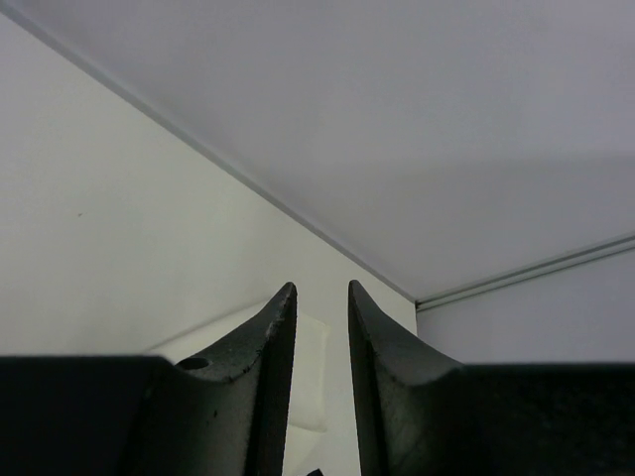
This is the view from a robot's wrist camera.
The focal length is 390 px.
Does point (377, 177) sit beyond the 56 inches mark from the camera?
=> Nope
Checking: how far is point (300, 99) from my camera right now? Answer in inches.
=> 22.9 inches
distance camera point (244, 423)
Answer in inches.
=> 2.3 inches
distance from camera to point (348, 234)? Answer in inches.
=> 33.3 inches
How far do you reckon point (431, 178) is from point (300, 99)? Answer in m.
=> 0.273 metres
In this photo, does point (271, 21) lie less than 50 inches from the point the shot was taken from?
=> Yep
